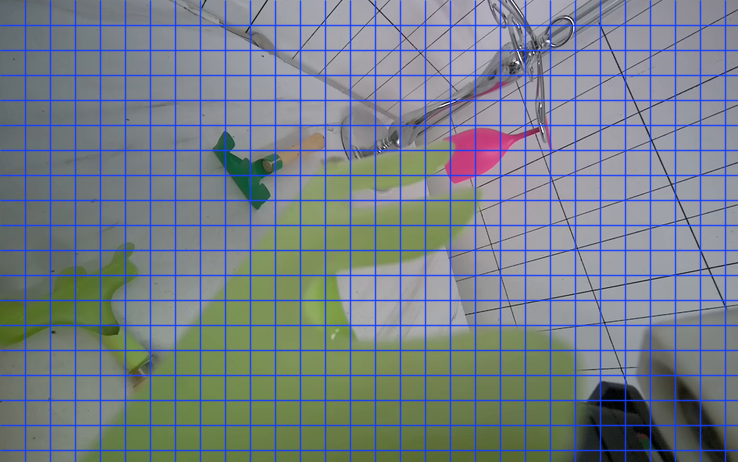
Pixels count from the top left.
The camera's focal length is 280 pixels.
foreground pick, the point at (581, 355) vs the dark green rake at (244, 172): The dark green rake at (244, 172).
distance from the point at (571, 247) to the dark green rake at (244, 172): 24 inches.
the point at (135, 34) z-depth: 11 inches.
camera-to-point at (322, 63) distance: 20 inches.
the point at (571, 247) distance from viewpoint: 22 inches.
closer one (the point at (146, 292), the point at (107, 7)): The point at (146, 292).
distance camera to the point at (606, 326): 21 inches.
